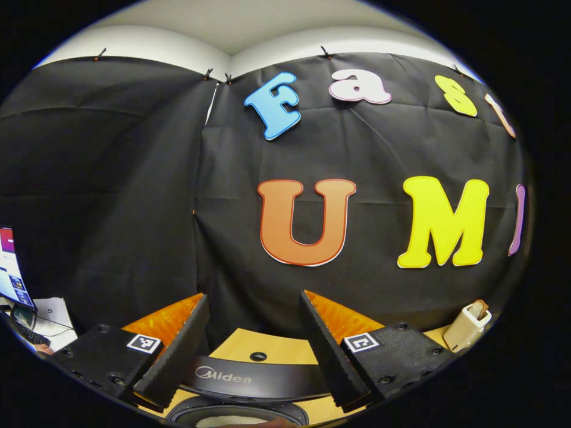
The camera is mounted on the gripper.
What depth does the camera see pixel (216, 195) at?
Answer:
63.8 cm
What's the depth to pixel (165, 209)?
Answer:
59.4 cm
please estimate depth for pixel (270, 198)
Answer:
58.4 cm
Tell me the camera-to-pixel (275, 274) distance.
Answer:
55.7 cm
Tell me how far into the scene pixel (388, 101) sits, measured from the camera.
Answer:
43.4 cm
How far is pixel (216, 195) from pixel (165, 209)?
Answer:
20.7 cm
